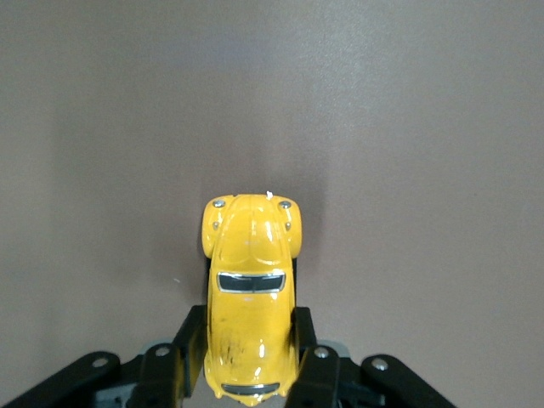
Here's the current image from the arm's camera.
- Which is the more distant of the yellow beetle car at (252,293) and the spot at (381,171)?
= spot at (381,171)
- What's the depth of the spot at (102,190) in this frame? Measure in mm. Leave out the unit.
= 167
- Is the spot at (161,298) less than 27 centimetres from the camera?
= yes
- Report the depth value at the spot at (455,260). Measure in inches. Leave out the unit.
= 7.1
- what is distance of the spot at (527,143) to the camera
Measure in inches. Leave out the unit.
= 7.1
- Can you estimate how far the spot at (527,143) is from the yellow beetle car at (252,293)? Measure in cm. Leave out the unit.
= 17.2
